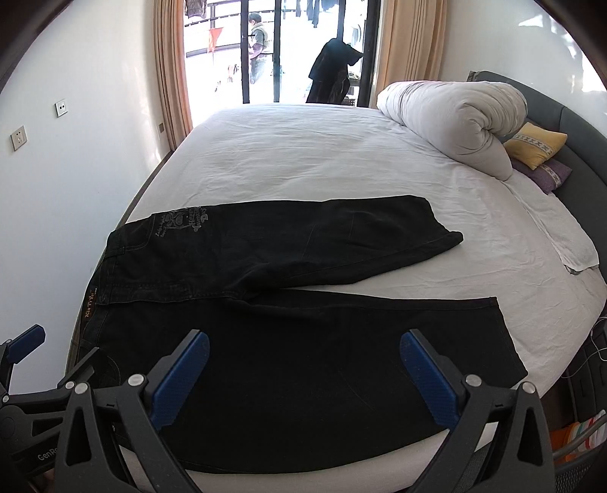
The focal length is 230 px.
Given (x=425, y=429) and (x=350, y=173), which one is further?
(x=350, y=173)

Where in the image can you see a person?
(260, 49)

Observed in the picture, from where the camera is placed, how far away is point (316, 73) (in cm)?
218.3

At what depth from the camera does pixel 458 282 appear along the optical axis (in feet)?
1.444

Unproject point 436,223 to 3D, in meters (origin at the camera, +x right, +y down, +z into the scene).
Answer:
(0.369, -0.109, 0.569)

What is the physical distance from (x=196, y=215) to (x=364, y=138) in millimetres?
811

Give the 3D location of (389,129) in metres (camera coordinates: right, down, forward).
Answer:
(0.479, -0.746, 1.091)

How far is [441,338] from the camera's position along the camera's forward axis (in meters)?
0.373

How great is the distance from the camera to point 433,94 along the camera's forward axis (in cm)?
79.1

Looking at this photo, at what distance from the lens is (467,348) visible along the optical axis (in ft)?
1.161

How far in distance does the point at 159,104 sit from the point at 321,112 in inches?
110.93

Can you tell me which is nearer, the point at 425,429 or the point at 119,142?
the point at 425,429

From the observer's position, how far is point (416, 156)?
0.862m

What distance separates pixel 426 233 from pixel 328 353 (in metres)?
0.394

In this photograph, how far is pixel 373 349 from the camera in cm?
37.6

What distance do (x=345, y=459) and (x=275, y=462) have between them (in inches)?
4.05

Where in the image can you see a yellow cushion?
(535, 144)

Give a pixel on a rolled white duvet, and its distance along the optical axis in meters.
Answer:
(455, 121), 0.747 meters

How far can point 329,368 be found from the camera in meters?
0.357

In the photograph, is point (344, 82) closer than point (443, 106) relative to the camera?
No
